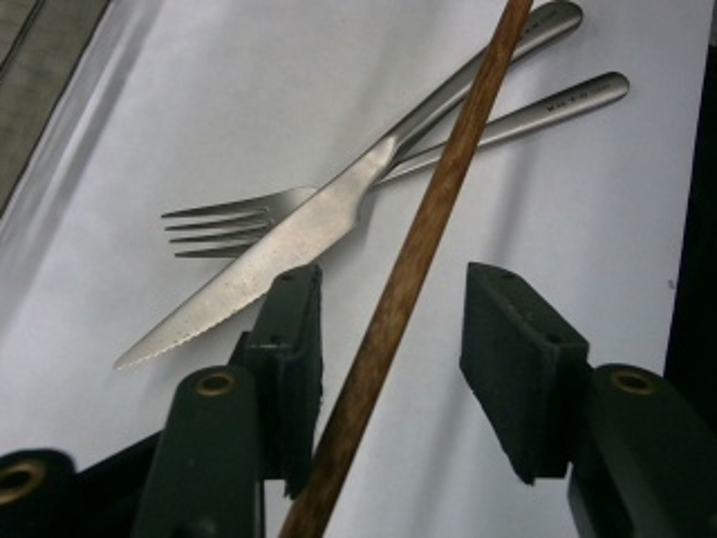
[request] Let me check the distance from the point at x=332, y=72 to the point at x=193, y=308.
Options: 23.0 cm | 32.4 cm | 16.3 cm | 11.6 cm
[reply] 11.6 cm
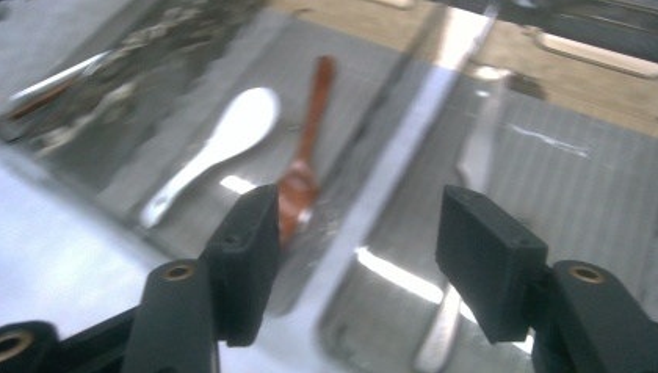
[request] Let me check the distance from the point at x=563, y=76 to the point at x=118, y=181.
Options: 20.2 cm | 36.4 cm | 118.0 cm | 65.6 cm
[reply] 36.4 cm
